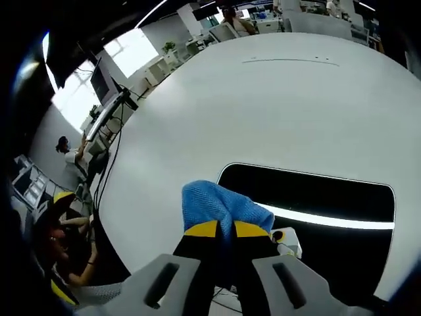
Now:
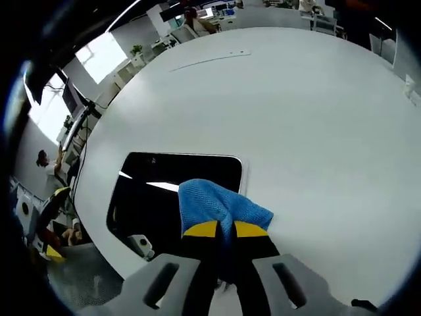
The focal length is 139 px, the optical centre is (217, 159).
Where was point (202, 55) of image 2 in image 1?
[278, 54]
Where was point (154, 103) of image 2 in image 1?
[246, 96]
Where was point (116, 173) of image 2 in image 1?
hidden
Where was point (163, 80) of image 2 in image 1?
[239, 72]
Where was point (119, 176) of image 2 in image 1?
hidden
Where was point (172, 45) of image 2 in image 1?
[206, 45]
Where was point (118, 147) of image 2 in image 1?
[192, 149]
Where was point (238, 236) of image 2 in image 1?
on the gripper
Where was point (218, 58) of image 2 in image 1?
[302, 61]
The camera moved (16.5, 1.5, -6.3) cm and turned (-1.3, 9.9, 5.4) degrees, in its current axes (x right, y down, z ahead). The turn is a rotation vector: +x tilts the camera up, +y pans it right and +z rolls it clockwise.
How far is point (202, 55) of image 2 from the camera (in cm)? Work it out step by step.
Match in image 1: (278, 54)
Lens distortion: too large to triangulate
Estimated depth ~ 41.2 cm
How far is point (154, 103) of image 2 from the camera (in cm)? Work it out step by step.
Match in image 1: (246, 96)
Lens distortion: too large to triangulate
Estimated depth ~ 31.3 cm
